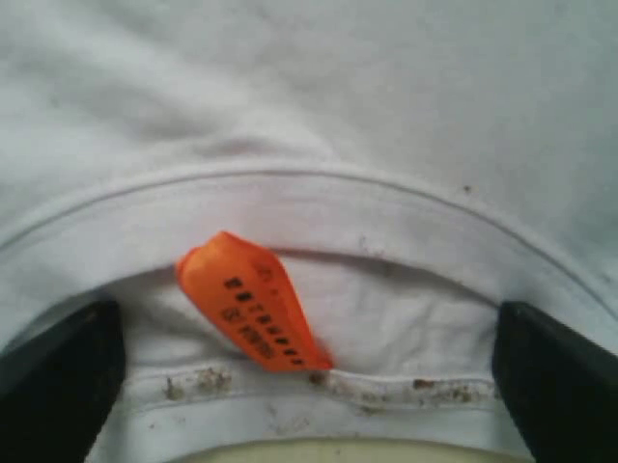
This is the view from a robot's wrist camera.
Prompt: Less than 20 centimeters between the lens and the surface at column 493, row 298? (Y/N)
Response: Y

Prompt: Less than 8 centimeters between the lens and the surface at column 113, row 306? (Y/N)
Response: N

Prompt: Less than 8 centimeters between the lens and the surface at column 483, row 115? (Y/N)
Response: N

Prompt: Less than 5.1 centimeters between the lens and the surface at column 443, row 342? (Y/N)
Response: N

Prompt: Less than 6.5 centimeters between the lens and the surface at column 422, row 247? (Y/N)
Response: N

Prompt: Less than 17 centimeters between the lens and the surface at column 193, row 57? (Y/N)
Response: Y

